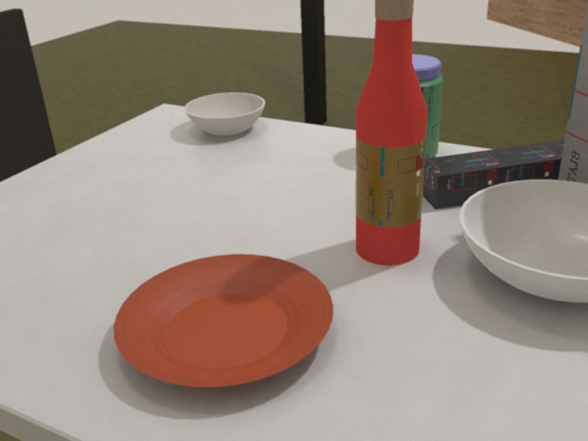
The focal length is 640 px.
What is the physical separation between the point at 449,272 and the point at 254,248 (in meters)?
0.18

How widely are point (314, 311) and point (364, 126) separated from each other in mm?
158

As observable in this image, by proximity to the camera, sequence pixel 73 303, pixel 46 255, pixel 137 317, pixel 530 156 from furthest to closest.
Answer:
pixel 530 156
pixel 46 255
pixel 73 303
pixel 137 317

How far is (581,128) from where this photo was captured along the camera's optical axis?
2.038 feet

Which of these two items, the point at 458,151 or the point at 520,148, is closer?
the point at 520,148

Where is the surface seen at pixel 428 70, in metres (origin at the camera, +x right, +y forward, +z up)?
(0.152, 0.730, 0.169)

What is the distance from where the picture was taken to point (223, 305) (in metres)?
0.54

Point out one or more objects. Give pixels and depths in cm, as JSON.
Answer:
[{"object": "plate", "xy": [223, 320], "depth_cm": 51.7}, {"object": "bottle", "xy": [390, 143], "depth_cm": 52.9}, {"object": "box", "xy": [487, 170], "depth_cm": 66.8}, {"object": "bowl", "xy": [225, 109], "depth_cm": 94.7}]

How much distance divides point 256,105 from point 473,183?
37.4 centimetres

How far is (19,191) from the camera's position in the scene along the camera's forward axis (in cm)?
76.4

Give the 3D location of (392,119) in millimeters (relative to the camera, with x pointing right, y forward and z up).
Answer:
(80, 520, 81)

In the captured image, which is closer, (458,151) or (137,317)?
(137,317)

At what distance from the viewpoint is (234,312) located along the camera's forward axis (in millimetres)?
527

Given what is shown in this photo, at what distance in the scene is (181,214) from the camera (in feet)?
2.27

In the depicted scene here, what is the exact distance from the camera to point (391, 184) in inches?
21.51

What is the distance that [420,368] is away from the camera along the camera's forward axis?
0.46 meters

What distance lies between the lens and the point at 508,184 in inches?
24.00

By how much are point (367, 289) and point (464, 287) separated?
82 millimetres
